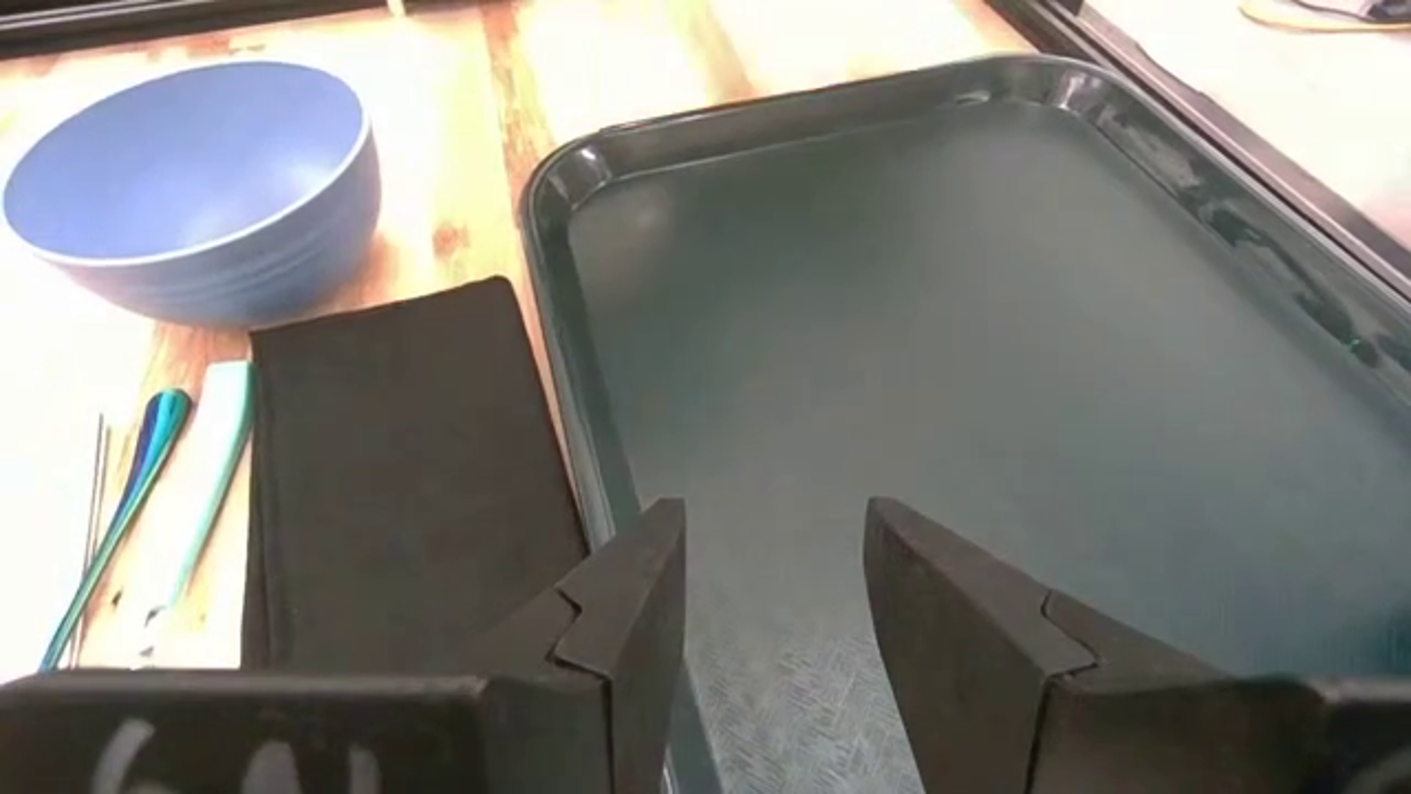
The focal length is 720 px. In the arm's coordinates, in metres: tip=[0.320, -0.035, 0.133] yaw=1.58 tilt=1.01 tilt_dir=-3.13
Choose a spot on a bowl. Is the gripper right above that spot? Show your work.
Bowl: pixel (192, 197)
Spot straight below the gripper: (742, 755)
Gap right in the picture ≈ -0.278 m
Gap up in the picture ≈ 0.255 m
Picture right, in the arm's axes = (cos(yaw), sin(yaw)) = (cos(1.58), sin(1.58)) = (-0.009, 1.000)
Picture up, in the arm's axes = (-sin(yaw), cos(yaw)) = (-1.000, -0.009)
Move = gap right × picture right + gap up × picture up = -0.278 × (-0.009, 1.000) + 0.255 × (-1.000, -0.009) = (-0.252, -0.280) m
Goal = tip + move = (0.320, -0.035) + (-0.252, -0.280) = (0.068, -0.315) m
Distance to move = √((-0.252)² + (-0.280)²) = 0.377 m
Lined up (within 0.02 m)? 0.377 ≥ 0.02, so no
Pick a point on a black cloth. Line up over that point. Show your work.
Black cloth: pixel (413, 514)
Spot straight below the gripper: (742, 755)
Gap right in the picture ≈ -0.127 m
Gap up in the picture ≈ 0.084 m
Picture right, in the arm's axes = (cos(yaw), sin(yaw)) = (cos(1.58), sin(1.58)) = (-0.009, 1.000)
Picture up, in the arm's axes = (-sin(yaw), cos(yaw)) = (-1.000, -0.009)
Move = gap right × picture right + gap up × picture up = -0.127 × (-0.009, 1.000) + 0.084 × (-1.000, -0.009) = (-0.083, -0.128) m
Goal = tip + move = (0.320, -0.035) + (-0.083, -0.128) = (0.237, -0.163) m
Distance to move = √((-0.083)² + (-0.128)²) = 0.153 m
Lined up before moving (within 0.02 m)? 0.153 ≥ 0.02, so no
